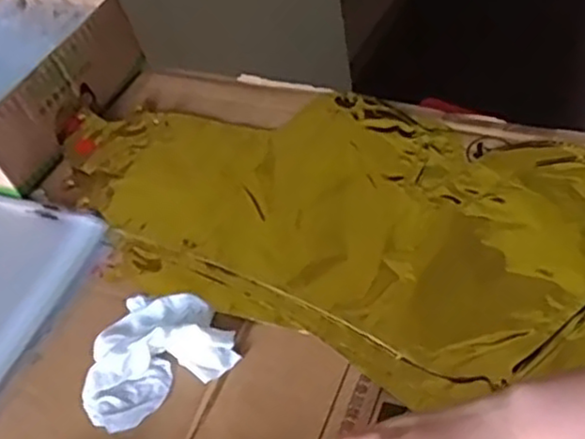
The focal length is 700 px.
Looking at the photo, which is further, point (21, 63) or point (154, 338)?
point (21, 63)

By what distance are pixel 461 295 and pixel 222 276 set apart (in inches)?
6.73

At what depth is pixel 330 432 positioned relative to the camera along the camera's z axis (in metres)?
0.424

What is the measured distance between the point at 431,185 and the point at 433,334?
13.7 cm

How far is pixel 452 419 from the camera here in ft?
1.172

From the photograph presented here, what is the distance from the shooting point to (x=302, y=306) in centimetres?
48.4

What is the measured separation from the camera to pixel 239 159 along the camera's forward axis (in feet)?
1.968

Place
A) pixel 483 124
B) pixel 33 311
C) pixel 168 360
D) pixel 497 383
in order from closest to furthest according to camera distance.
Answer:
pixel 497 383, pixel 168 360, pixel 33 311, pixel 483 124

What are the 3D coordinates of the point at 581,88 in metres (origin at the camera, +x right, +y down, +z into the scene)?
(0.844, -0.385, 1.997)

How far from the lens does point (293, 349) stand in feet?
1.528

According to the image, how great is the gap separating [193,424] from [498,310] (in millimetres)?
209

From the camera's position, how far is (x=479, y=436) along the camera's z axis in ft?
1.109

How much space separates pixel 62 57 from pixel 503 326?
40.4cm

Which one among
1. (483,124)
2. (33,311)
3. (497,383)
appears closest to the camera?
(497,383)

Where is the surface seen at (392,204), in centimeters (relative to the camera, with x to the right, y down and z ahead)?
(7.8, -1.2, 54.2)

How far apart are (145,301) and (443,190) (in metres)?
0.229

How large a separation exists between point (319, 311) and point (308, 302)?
0.038 ft

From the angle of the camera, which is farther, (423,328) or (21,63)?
(21,63)

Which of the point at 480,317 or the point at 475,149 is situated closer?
the point at 480,317

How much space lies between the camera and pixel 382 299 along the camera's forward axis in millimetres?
470

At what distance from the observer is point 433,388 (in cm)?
42.7

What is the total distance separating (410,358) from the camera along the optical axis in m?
0.442

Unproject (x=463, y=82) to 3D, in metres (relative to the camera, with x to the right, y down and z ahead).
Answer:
(0.538, -0.428, 2.199)
